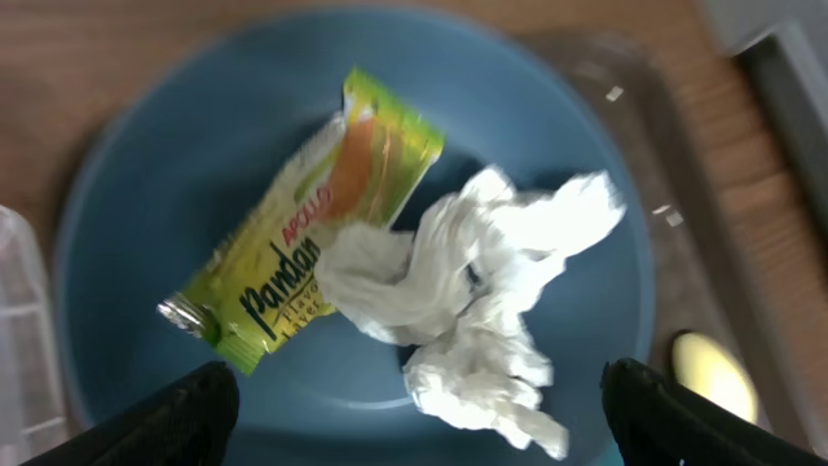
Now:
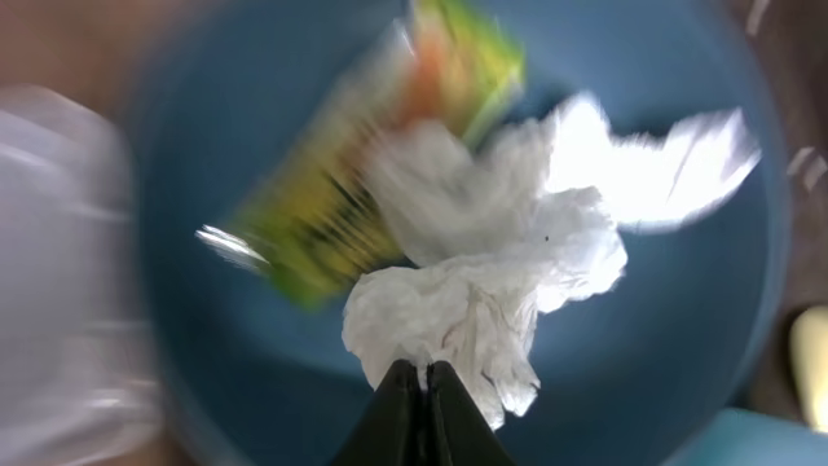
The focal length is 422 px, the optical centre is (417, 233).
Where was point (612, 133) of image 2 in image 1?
[518, 200]
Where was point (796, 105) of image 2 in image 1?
[653, 171]
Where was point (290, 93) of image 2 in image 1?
[236, 179]
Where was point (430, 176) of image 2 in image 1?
[370, 248]
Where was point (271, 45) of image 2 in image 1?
[218, 139]
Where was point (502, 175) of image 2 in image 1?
[433, 244]
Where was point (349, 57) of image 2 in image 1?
[290, 145]
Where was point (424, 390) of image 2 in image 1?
on the gripper
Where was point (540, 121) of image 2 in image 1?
[460, 195]
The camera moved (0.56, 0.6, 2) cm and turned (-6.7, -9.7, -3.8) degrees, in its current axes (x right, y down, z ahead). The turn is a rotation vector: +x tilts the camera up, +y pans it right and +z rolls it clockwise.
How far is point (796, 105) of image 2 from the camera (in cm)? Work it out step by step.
Same point in image 1: (653, 171)
Lens distortion: small
With the camera's turn undone = (653, 171) rotated by (6.7, 9.7, 3.8) degrees = (771, 129)
Disparity in x = 771 - 796 = -25 px
Pixels from centre = 771 - 417 = 354 px
Depth = (focal length * move right - pixels from centre * move ahead) / disparity = (422 * 0.56 - 354 * 2) / (-25) = (236.32 - 708) / (-25) = -471.68 / (-25) = 18.9 cm
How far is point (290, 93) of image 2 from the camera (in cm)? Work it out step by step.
Same point in image 1: (236, 179)
Lens distortion: small
With the camera's turn undone = (236, 179) rotated by (6.7, 9.7, 3.8) degrees = (318, 123)
Disparity in y = 123 - 93 = 30 px
Pixels from centre = 123 - 233 = -110 px
Depth = (focal length * move down - pixels from centre * move ahead) / disparity = (422 * 0.6 - (-110) * 2) / 30 = (253.2 - (-220)) / 30 = 473.2 / 30 = 15.8 cm
